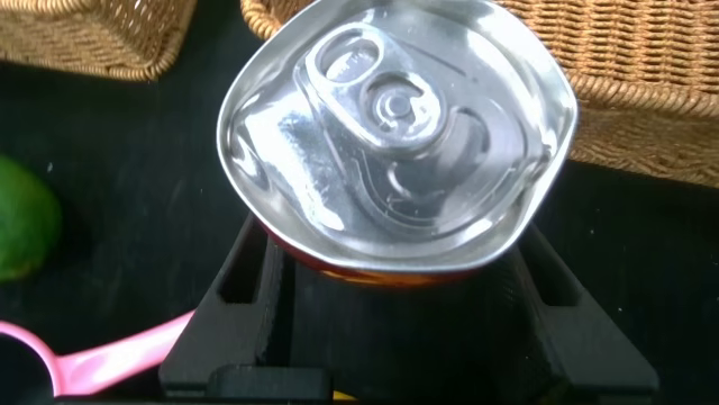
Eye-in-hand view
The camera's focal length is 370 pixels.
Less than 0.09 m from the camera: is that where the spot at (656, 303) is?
nope
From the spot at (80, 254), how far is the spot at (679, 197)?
approx 0.342 m
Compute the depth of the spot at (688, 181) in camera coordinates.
Its depth is about 0.189 m.
